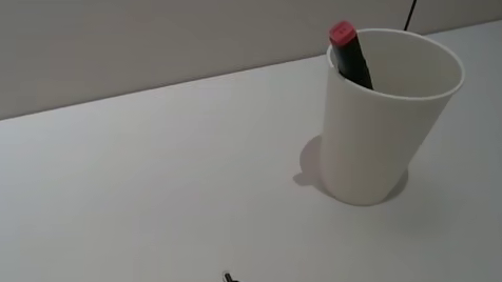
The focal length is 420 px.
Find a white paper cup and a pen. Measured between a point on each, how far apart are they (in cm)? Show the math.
White paper cup: at (377, 129), depth ≈ 26.2 cm
Pen: at (352, 67), depth ≈ 24.5 cm
Gap in the image plane ≈ 4.0 cm
Depth gap = 26.2 - 24.5 = 1.7 cm
Straight-line distance = sqrt(gap in the image plane^2 + depth gap^2) = sqrt(4.0^2 + 1.7^2) = 4.3 cm
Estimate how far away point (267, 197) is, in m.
0.33
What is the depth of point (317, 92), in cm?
42.5
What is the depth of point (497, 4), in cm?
53.8
